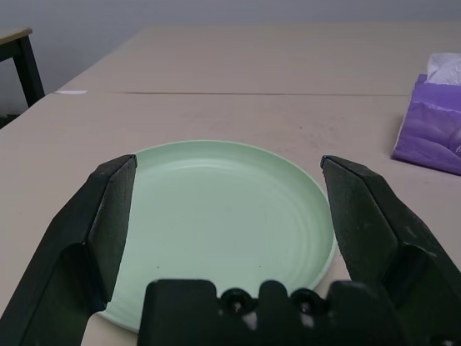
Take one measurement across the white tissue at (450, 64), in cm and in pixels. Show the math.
True span ~ 2.9 cm
Endpoints: (449, 84), (451, 54)
Span in pixels = sqrt((451 - 449)**2 + (84 - 54)**2) = 30 px
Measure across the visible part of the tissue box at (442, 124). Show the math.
True span ~ 7.7 cm
Endpoints: (432, 167), (452, 85)
Span in pixels = sqrt((452 - 432)**2 + (167 - 85)**2) = 84 px
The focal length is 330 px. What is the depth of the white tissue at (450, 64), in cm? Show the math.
Depth = focal length * true span / span in pixels = 330 * 2.9 / 30 = 31.9 cm
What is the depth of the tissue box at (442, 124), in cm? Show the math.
Depth = focal length * true span / span in pixels = 330 * 7.7 / 84 = 30.2 cm
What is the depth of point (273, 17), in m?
1.411
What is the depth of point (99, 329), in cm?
18.6
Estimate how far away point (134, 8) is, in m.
1.465
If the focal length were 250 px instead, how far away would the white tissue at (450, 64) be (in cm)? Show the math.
Depth = focal length * true span / span in pixels = 250 * 2.9 / 30 = 24.2 cm
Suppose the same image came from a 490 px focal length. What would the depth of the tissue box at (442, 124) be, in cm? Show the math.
Depth = focal length * true span / span in pixels = 490 * 7.7 / 84 = 44.9 cm
